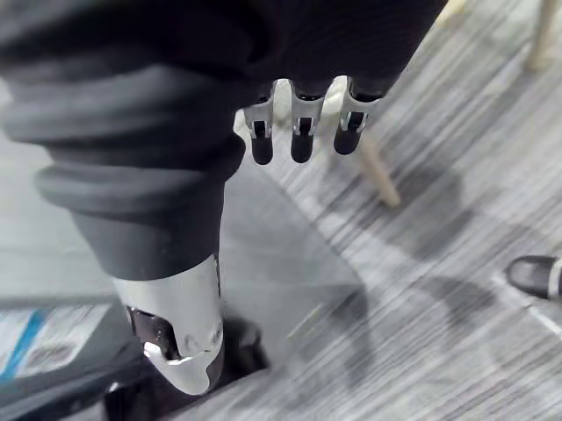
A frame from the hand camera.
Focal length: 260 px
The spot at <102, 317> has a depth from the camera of 6.0 in.
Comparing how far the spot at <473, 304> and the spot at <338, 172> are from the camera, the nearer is the spot at <473, 304>.
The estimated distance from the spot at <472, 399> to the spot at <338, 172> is 20.0 in.
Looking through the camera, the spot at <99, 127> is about 1.8 in away.
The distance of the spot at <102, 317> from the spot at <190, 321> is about 4.0 in.
